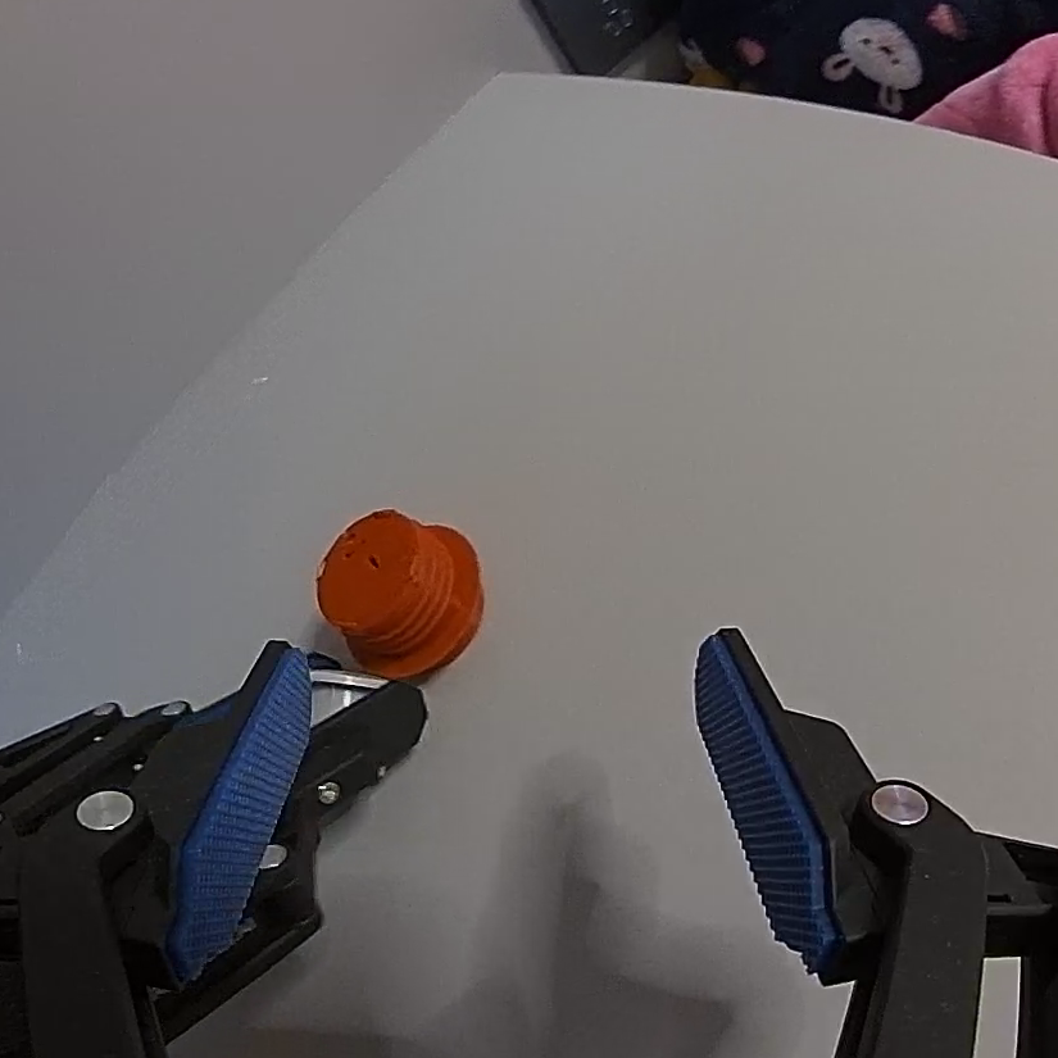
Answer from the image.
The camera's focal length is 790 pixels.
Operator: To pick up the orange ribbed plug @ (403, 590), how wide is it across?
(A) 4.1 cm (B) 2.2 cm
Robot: (A)
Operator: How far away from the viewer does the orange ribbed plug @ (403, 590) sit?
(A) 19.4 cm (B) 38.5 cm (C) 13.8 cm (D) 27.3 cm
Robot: (A)
